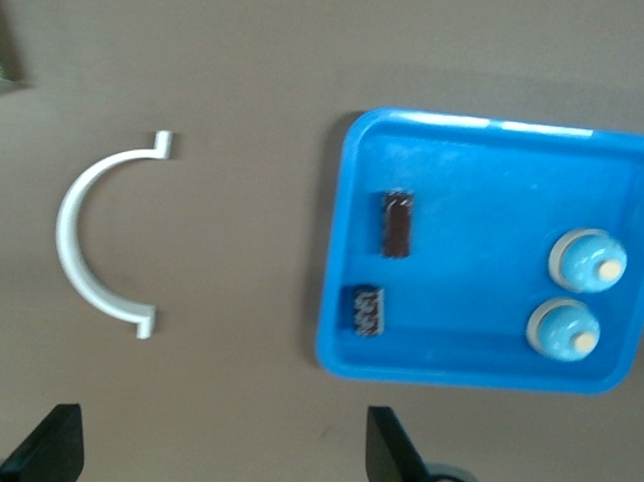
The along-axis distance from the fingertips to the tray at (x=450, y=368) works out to 0.32 metres.
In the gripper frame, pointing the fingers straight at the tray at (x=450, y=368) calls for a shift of 0.21 metres right and 0.09 metres down.
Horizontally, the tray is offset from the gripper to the right.
